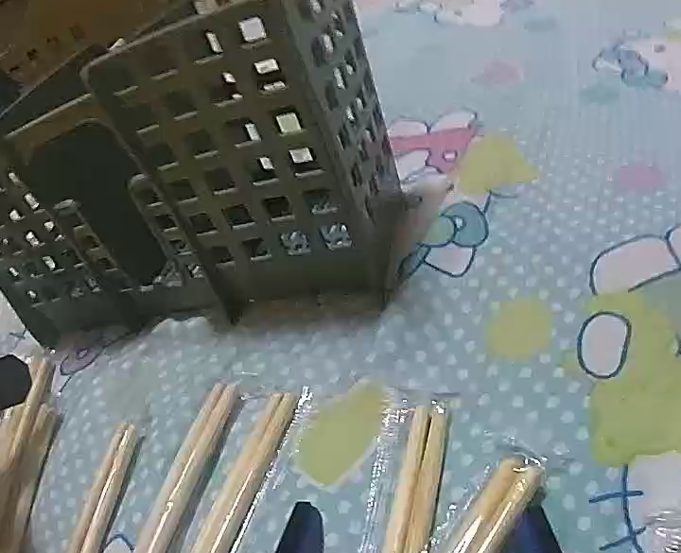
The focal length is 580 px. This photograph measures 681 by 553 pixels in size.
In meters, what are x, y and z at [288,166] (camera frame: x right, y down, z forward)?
(-0.016, -0.032, 0.169)

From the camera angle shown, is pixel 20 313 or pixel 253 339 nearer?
pixel 253 339

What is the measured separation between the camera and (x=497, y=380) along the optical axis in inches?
6.06

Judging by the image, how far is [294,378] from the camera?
181mm

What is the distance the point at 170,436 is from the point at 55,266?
0.094m

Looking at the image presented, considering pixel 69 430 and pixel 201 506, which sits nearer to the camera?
pixel 201 506

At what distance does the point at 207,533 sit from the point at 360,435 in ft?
0.171

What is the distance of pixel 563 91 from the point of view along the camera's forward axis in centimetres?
26.0

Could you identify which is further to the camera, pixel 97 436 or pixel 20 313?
pixel 20 313

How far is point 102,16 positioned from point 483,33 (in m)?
0.233

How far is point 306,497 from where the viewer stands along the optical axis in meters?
0.148

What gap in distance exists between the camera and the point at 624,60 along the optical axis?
0.892ft

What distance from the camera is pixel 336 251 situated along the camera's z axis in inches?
7.48

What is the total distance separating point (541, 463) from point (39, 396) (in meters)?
0.198

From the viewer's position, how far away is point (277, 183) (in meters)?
0.174

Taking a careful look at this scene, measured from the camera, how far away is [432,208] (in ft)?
0.714

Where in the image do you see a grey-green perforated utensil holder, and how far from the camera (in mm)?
[198,136], 168 mm

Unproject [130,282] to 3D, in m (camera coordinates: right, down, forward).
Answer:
(-0.082, 0.000, 0.217)
